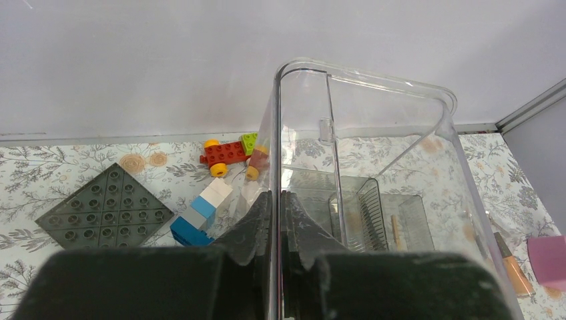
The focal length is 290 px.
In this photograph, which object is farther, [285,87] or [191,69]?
[191,69]

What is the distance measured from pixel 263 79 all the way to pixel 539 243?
0.629m

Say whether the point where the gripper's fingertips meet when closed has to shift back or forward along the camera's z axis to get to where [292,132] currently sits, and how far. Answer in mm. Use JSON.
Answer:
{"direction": "forward", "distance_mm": 56}

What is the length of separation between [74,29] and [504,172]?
0.851 m

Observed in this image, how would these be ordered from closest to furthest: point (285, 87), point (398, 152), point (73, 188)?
1. point (285, 87)
2. point (398, 152)
3. point (73, 188)

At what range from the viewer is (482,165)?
670 millimetres

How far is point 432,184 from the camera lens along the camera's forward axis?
0.868 ft

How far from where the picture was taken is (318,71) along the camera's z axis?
0.669 ft

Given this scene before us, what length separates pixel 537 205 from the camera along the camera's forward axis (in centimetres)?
65.1

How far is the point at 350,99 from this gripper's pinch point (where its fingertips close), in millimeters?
111

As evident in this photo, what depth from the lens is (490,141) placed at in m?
0.717

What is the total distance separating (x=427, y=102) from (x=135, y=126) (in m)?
0.432

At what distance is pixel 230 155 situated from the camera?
0.492 metres

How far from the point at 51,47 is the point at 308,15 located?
29.9 centimetres

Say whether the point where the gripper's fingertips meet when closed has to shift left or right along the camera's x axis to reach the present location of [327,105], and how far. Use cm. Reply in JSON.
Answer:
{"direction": "right", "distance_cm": 3.2}

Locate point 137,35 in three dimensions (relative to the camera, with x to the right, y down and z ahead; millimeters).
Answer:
(-169, -148, 327)

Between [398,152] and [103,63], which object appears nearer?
[398,152]

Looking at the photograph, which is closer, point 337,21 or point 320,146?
point 320,146

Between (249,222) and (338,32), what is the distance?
1.168 feet

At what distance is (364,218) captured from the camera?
0.344m

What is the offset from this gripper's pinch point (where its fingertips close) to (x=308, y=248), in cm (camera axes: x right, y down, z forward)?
(0.9, 0.4, -7.3)

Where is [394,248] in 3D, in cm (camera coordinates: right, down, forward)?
(11.6, 9.1, 30.4)

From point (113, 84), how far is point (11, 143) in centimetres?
21.0

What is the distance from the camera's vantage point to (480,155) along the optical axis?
68.3 centimetres

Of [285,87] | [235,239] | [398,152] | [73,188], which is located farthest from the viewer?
[73,188]

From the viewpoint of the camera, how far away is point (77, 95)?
0.389 meters

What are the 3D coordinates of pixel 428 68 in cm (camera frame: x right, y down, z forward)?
(24.8, -16.4, 49.3)
